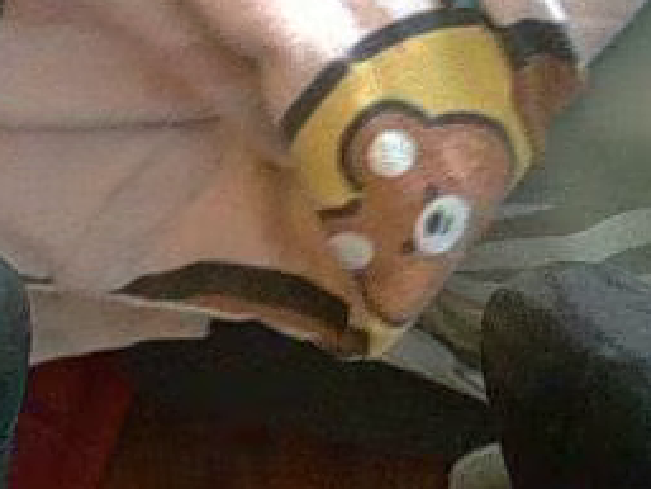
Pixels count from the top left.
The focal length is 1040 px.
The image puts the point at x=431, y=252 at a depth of nine inches.
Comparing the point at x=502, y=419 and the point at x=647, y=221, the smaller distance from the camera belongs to the point at x=502, y=419.
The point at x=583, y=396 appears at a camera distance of three inches.
